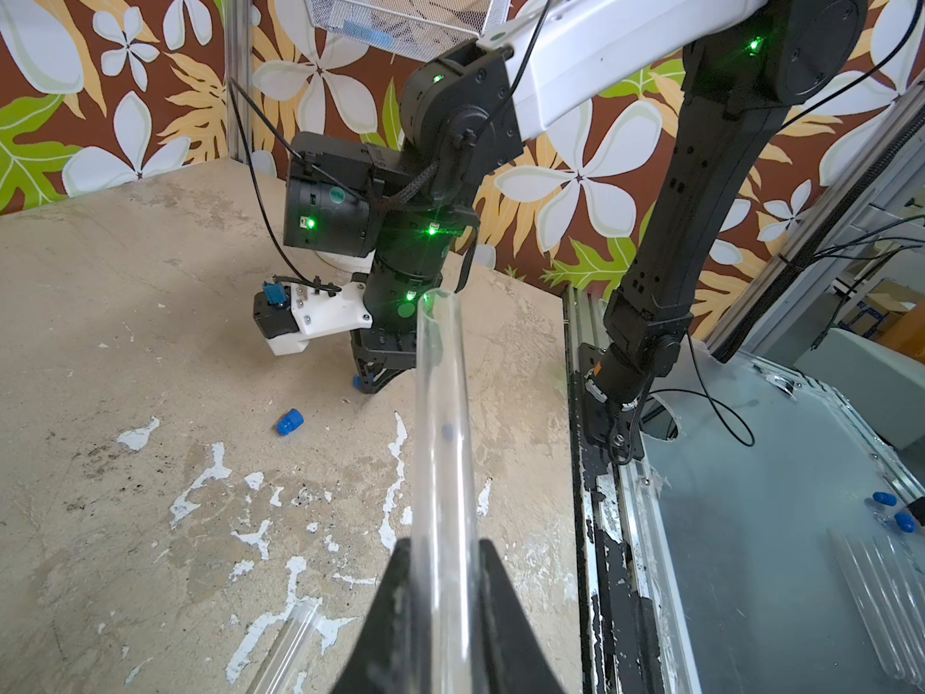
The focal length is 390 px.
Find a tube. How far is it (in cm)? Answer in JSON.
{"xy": [447, 634], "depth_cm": 6.1}
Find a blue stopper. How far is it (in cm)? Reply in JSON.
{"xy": [289, 423], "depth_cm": 34.6}
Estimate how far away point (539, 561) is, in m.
0.336
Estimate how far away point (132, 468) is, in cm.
29.0
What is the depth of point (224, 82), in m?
0.728
